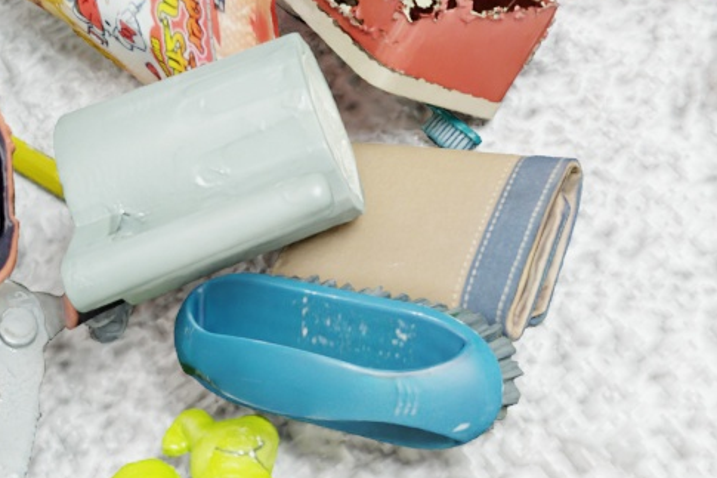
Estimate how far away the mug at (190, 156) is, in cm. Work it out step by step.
Opposite edges: (60, 269), (356, 163)
True span across the view: about 12.4 cm
Span in the image = sqrt((356 - 60)^2 + (269 - 163)^2) = 314 px
Focal length: about 1360 px
Depth = focal length * true span / span in the image = 1360 * 12.4 / 314 = 53.7 cm
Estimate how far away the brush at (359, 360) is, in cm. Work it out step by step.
Opposite edges: (174, 323), (505, 396)
True span across the view: about 12.9 cm
Span in the image = sqrt((505 - 174)^2 + (396 - 323)^2) = 339 px
Depth = focal length * true span / span in the image = 1360 * 12.9 / 339 = 51.8 cm
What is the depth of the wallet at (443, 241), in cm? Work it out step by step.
Opposite edges: (282, 250), (542, 321)
True span across the view: about 11.3 cm
Span in the image = sqrt((542 - 282)^2 + (321 - 250)^2) = 270 px
Depth = focal length * true span / span in the image = 1360 * 11.3 / 270 = 56.9 cm
